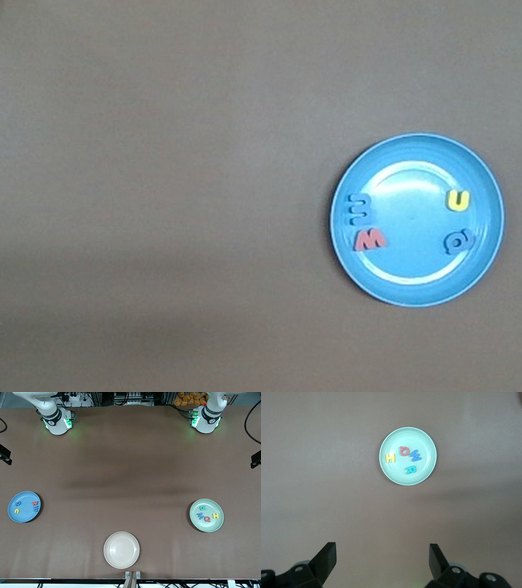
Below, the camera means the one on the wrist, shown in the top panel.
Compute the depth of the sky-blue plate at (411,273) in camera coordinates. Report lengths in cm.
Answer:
61.6 centimeters
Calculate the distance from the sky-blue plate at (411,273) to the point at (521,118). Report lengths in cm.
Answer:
22.1 centimeters
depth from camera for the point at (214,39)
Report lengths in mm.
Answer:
621 millimeters
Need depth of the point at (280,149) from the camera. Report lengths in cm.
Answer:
62.2 centimeters
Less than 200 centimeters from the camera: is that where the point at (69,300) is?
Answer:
yep
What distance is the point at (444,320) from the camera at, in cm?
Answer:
62.1 centimeters
